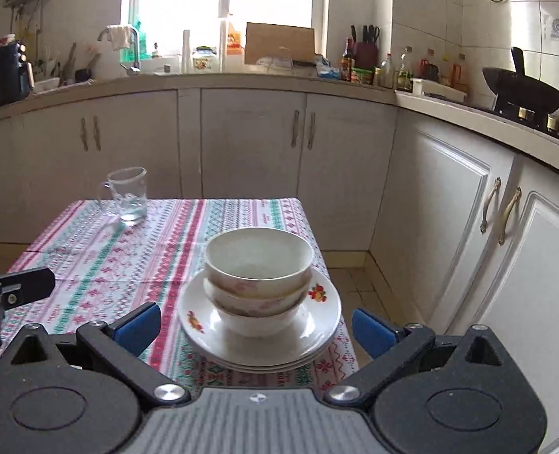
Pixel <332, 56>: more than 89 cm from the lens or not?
Yes.

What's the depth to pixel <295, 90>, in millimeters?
947 mm.

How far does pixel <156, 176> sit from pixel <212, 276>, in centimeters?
95.5 cm.

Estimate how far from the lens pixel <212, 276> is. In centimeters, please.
25.5 cm.

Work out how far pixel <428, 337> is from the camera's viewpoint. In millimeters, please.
86 mm.

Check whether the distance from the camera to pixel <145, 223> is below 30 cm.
No.

